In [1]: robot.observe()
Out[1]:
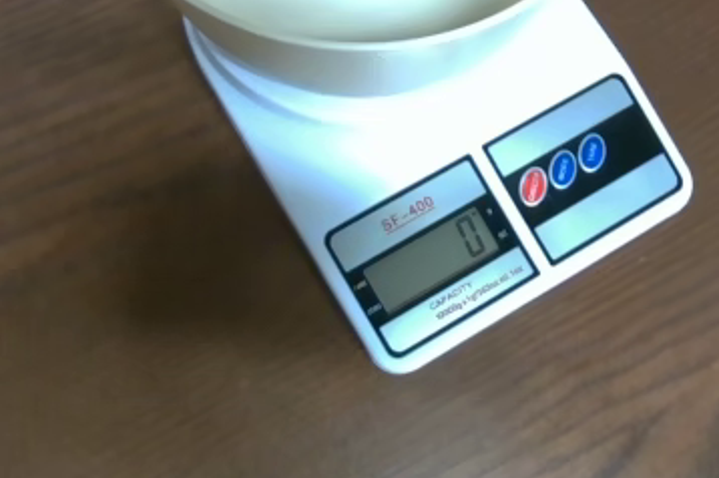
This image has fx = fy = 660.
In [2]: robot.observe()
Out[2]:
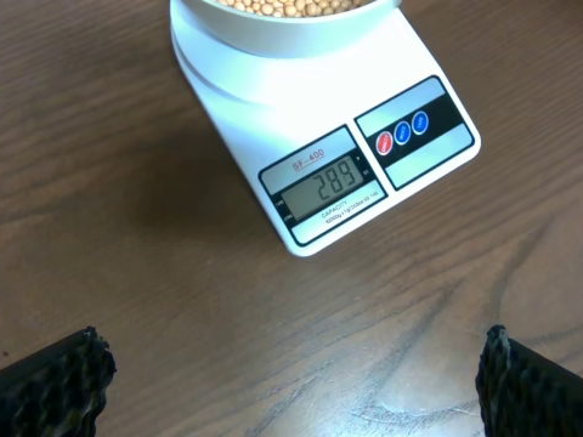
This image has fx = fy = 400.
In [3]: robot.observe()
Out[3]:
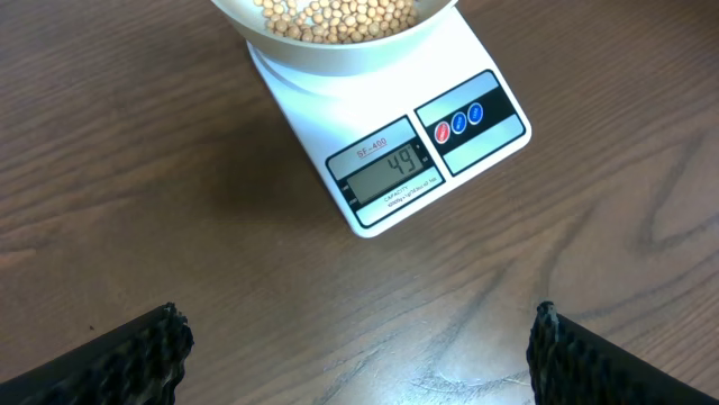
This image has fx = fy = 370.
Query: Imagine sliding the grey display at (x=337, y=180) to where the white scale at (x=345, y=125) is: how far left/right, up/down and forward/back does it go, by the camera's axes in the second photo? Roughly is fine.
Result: 6 millimeters to the right, 36 millimeters up, 3 millimeters forward
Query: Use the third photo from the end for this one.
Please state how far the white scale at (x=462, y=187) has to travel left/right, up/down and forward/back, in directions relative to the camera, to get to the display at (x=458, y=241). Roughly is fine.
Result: 2 millimeters to the left, 22 millimeters down, 2 millimeters back
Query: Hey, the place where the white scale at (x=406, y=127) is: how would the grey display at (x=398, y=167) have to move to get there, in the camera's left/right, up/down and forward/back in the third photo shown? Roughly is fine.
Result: 6 millimeters to the right, 28 millimeters up, 3 millimeters forward
